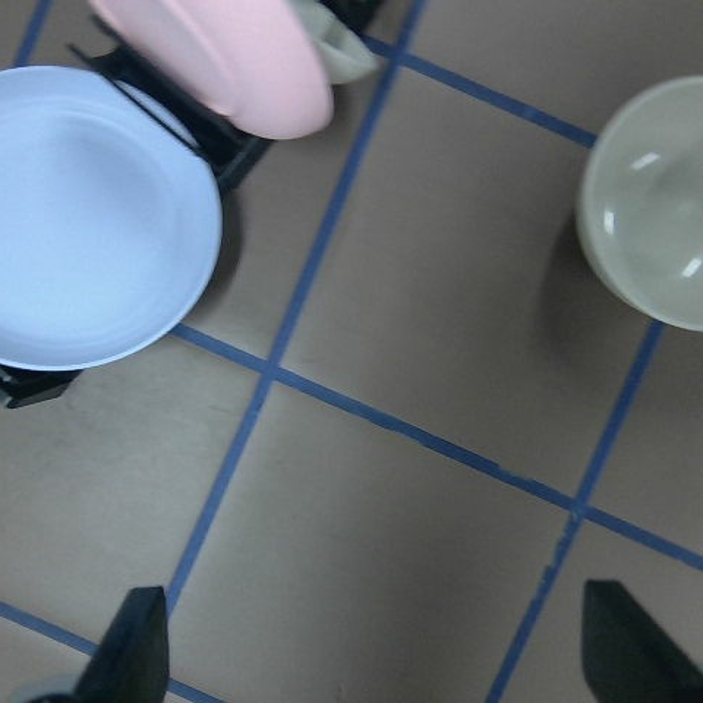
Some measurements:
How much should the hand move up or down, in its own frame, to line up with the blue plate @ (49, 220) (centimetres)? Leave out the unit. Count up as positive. 11.3
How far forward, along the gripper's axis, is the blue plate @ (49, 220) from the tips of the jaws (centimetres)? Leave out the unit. 30.7
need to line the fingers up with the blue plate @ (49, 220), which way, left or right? left
